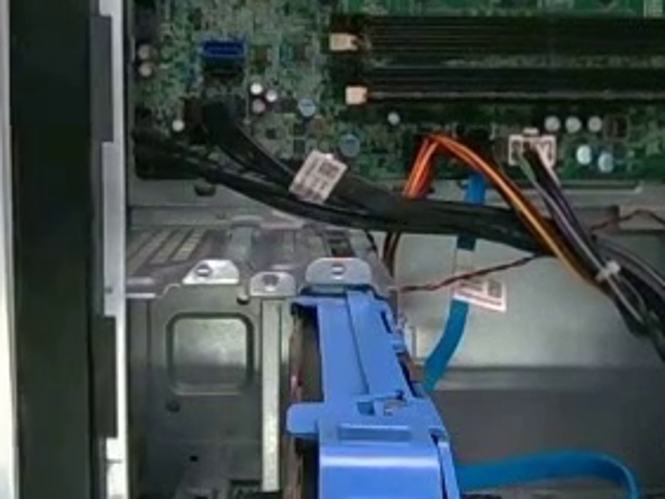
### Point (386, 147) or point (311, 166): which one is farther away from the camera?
point (386, 147)

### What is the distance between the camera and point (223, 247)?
0.319 meters

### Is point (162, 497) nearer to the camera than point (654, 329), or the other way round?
point (654, 329)

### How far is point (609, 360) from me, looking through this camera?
0.430 meters

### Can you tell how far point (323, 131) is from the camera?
0.387 meters

